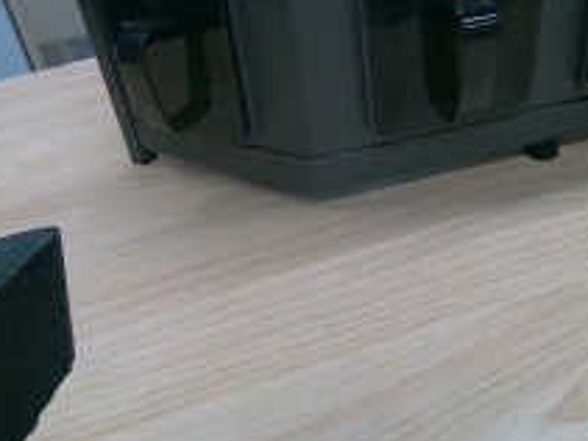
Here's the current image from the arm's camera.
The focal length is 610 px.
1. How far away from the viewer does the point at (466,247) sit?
0.273 m
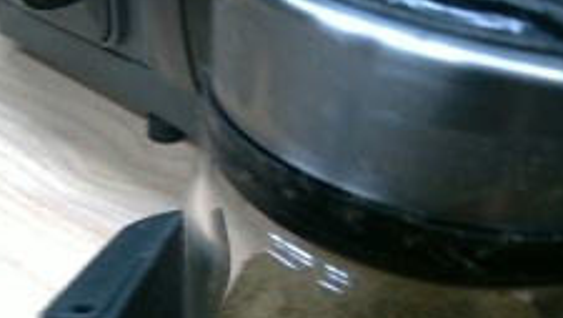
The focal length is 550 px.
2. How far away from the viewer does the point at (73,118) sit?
0.226 m
